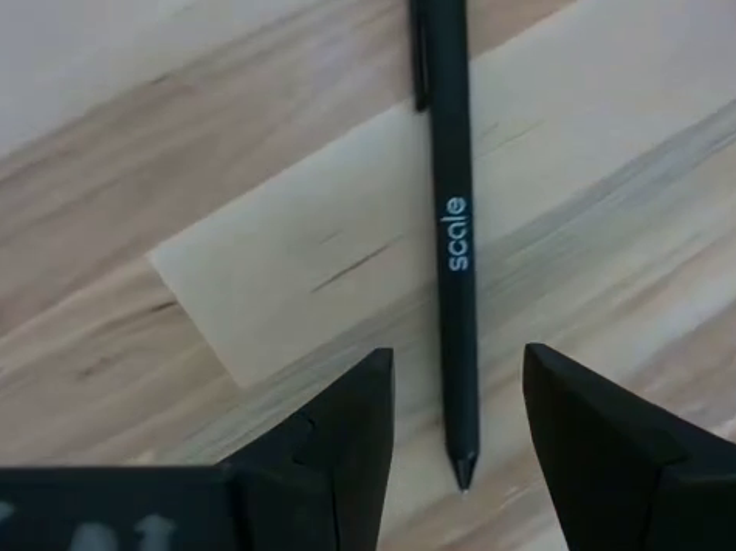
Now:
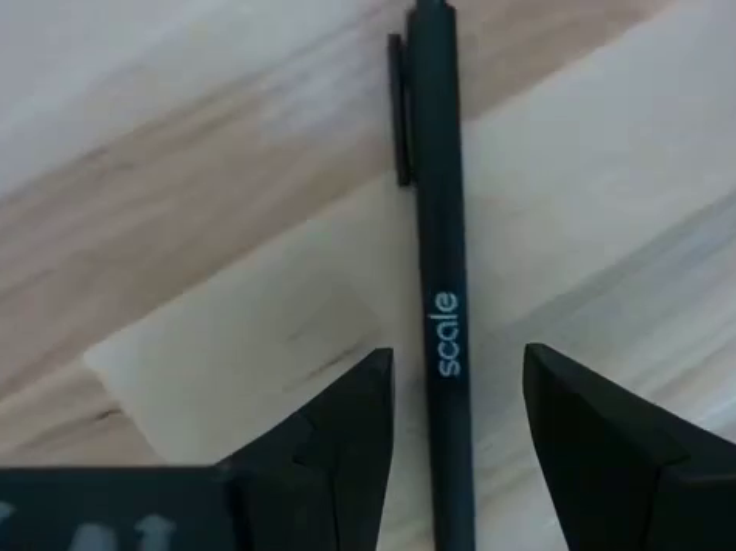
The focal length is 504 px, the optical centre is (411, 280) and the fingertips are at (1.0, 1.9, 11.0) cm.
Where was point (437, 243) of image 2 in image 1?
[448, 158]
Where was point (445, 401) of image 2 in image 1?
[457, 296]
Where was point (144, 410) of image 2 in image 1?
[197, 304]
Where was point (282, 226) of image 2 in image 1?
[314, 145]
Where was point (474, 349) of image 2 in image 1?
[479, 250]
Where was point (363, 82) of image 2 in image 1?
[385, 19]
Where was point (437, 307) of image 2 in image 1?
[448, 210]
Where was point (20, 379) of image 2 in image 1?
[90, 277]
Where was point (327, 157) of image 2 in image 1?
[353, 85]
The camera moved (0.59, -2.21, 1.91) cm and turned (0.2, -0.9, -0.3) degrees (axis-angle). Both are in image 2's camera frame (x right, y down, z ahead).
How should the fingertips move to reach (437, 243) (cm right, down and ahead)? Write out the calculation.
In image 1: (448, 158)
Lens distortion: small
With the camera's turn undone = (448, 158) rotated by (-0.2, 0.9, 0.3) degrees = (457, 160)
Disparity in y = 160 − 243 = -83 px
Pixels from centre = 160 − 280 = -120 px
Depth = (focal length × move down − pixels from centre × move ahead) ÷ disparity = (504 × (-2.21) − (-120) × 1.91) ÷ (-83) = (-1113.84 − (-229.2)) ÷ (-83) = -884.64 ÷ (-83) = 10.7 cm
Right of the camera = (x − centre x) × depth ÷ focal length = (437 − 411) × 10.7 ÷ 504 = 0.6 cm
Down from the camera = (y − centre y) × depth ÷ focal length = (243 − 280) × 10.7 ÷ 504 = -0.8 cm
From the fingertips = (right, down, depth) − fingertips = (0.6, -0.8, 10.7) − (1.0, 1.9, 11.0) = (-0.4, -2.7, -0.3) cm
Between the fingers? no
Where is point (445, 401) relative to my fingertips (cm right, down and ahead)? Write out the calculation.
In image 1: (457, 296)
Lens distortion: small
With the camera's turn undone = (457, 296) rotated by (-0.2, 0.9, 0.3) degrees = (465, 298)
Disparity in y = 298 − 401 = -103 px
Pixels from centre = 298 − 280 = 18 px
Depth = (focal length × move down − pixels from centre × move ahead) ÷ disparity = (504 × (-2.21) − 18 × 1.91) ÷ (-103) = (-1113.84 − 34.38) ÷ (-103) = -1148.22 ÷ (-103) = 11.1 cm
Right of the camera = (x − centre x) × depth ÷ focal length = (445 − 411) × 11.1 ÷ 504 = 0.7 cm
Down from the camera = (y − centre y) × depth ÷ focal length = (401 − 280) × 11.1 ÷ 504 = 2.7 cm
From the fingertips = (right, down, depth) − fingertips = (0.7, 2.7, 11.1) − (1.0, 1.9, 11.0) = (-0.3, 0.8, 0.1) cm
Between the fingers? yes
